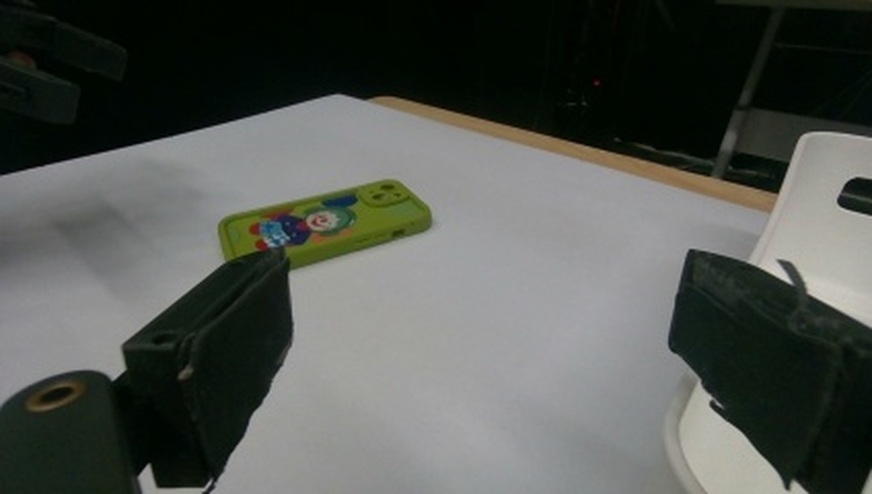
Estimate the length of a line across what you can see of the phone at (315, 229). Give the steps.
Physical size ≈ 15.1 cm
Endpoints: (222, 250), (425, 205)
Apparent size = √((425 - 222)² + (250 - 205)²) = 208 px
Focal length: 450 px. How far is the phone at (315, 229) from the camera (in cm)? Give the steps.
Depth = focal length × physical size / apparent size = 450 × 15.1 / 208 = 32.7 cm
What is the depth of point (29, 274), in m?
0.30
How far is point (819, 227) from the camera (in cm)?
27.7
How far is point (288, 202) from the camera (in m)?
0.36
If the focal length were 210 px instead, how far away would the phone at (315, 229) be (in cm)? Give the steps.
Depth = focal length × physical size / apparent size = 210 × 15.1 / 208 = 15.2 cm
